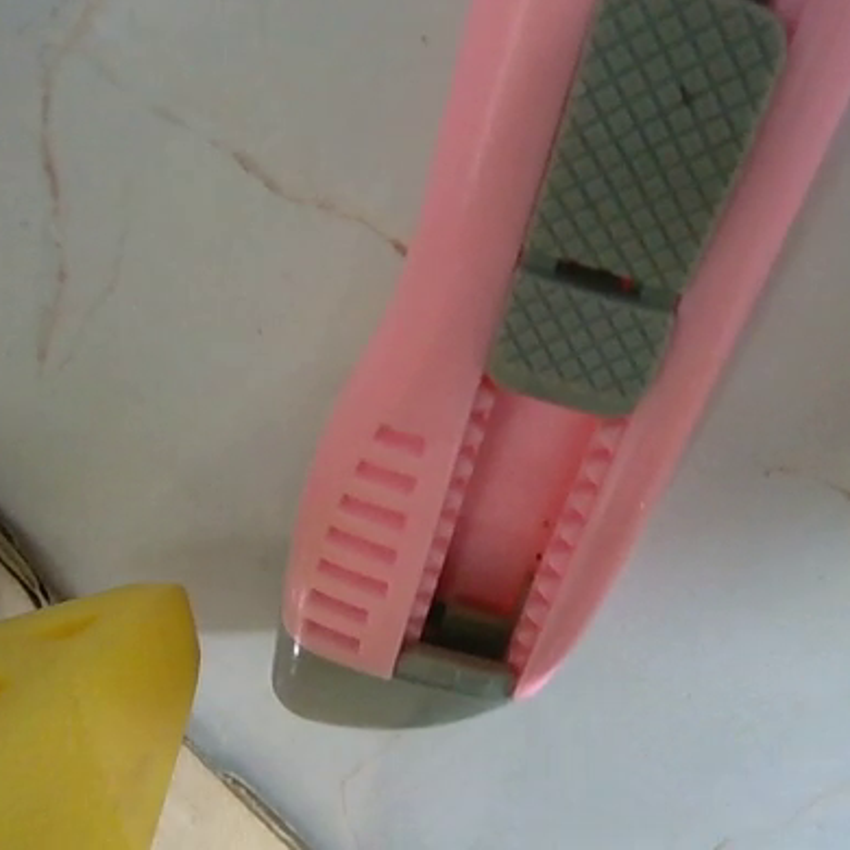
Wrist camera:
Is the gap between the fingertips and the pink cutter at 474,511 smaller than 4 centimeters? Yes
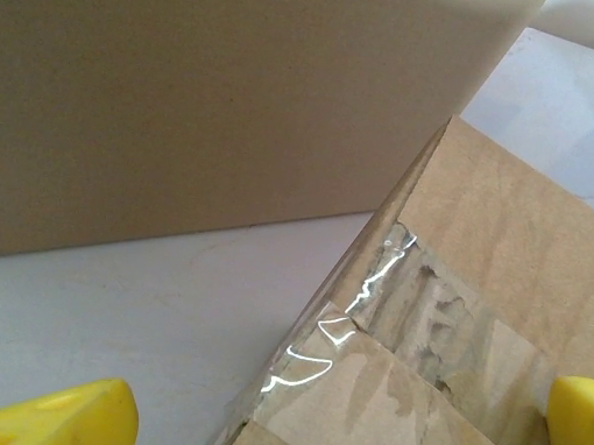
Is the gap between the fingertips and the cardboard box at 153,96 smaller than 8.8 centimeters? No
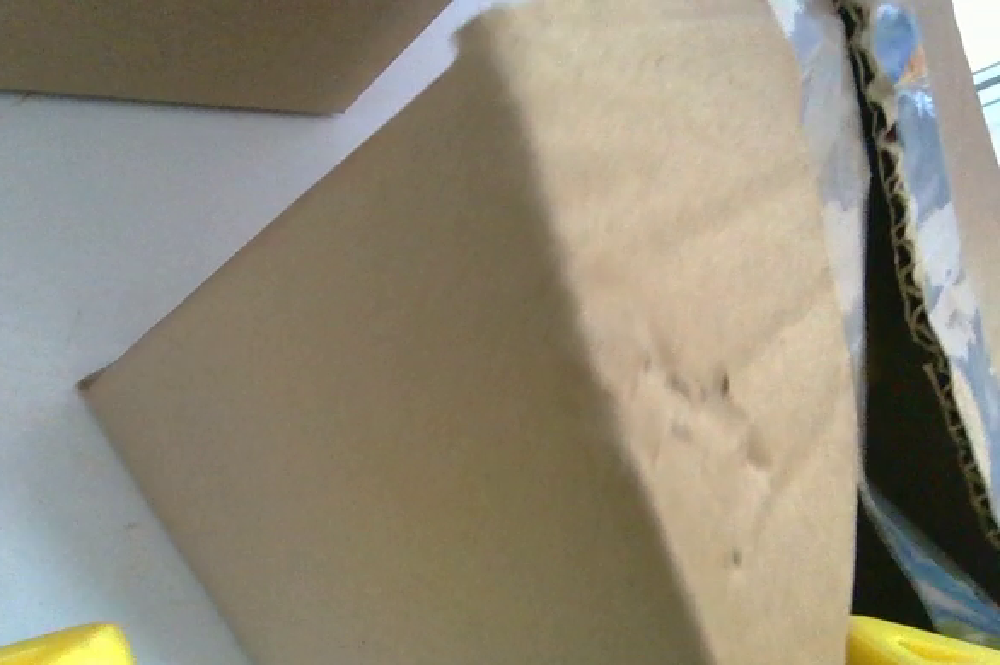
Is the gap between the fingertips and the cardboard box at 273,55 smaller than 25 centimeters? Yes
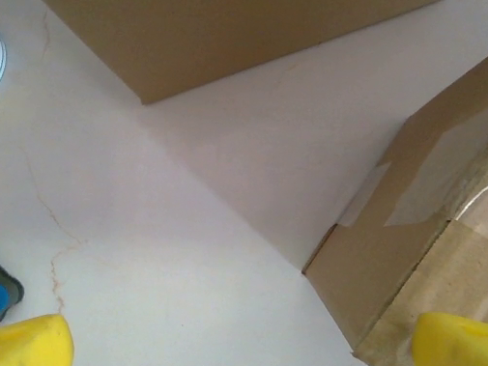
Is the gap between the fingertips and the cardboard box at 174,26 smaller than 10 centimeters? No
